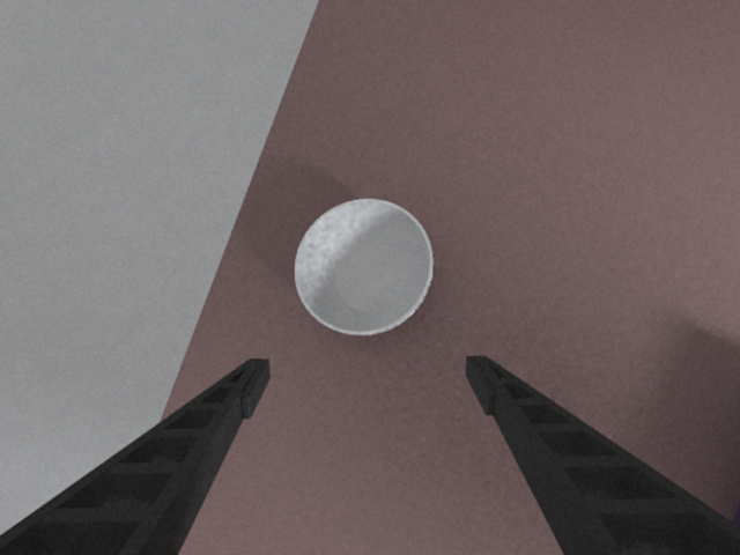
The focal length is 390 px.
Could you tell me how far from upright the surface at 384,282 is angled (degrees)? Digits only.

90

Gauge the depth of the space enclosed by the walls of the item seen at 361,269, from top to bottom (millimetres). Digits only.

26

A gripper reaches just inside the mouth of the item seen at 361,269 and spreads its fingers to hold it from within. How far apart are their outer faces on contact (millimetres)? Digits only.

77

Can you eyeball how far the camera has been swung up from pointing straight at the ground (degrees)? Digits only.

19

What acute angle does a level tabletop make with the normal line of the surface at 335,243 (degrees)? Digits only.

47

